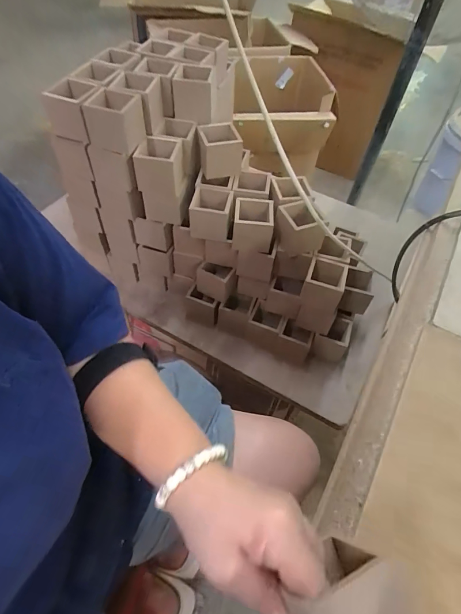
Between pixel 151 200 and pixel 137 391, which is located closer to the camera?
pixel 137 391

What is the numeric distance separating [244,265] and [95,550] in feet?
1.513

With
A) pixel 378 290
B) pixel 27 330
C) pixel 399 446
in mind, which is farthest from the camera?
pixel 378 290

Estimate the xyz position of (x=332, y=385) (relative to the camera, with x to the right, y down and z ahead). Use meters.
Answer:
(0.189, 0.145, 0.672)

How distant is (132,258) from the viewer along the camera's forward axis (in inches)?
28.65

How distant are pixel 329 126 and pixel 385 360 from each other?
2.975 ft

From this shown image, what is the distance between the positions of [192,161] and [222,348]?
341mm

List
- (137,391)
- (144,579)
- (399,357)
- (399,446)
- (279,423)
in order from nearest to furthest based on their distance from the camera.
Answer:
1. (137,391)
2. (399,446)
3. (399,357)
4. (279,423)
5. (144,579)

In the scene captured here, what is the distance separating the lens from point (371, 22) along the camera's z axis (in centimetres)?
122.6

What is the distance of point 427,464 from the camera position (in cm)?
34.2

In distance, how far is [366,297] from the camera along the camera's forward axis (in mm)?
651

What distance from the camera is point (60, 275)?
257mm

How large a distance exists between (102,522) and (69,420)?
0.137m

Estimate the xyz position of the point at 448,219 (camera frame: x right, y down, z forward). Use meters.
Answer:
(0.322, -0.130, 0.538)

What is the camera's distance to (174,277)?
2.394 feet

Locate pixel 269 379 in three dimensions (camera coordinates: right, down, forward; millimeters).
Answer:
(71, 133, 669)

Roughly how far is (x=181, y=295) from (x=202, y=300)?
0.084 meters

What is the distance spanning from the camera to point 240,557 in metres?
0.210

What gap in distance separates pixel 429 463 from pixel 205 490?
233 mm

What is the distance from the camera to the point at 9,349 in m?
0.191

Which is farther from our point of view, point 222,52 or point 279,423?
point 222,52

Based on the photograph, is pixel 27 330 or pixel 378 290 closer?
pixel 27 330

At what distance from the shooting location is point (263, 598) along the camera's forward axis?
0.695 feet
